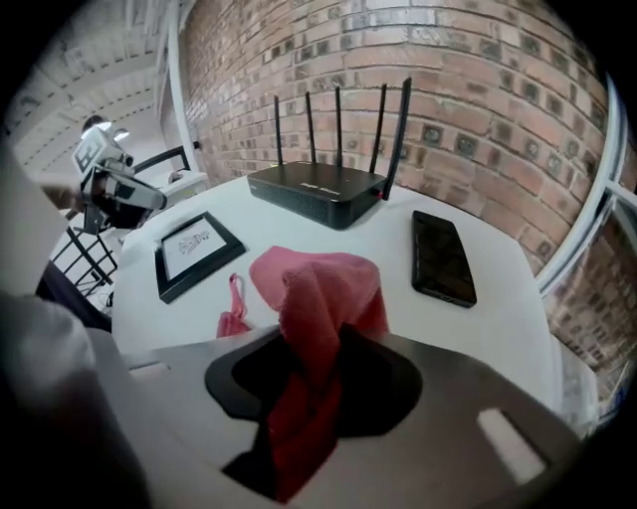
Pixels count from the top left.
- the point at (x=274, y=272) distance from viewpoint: 14.8 cm.
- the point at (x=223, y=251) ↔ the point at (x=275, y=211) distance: 12.1 cm.
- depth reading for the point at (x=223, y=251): 16.4 cm.
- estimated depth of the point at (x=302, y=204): 22.1 cm.
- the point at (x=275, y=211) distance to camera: 25.5 cm.
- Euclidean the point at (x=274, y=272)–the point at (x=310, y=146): 50.5 cm.
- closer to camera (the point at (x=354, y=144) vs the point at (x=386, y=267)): The point at (x=386, y=267).
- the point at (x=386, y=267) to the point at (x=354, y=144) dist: 39.2 cm.
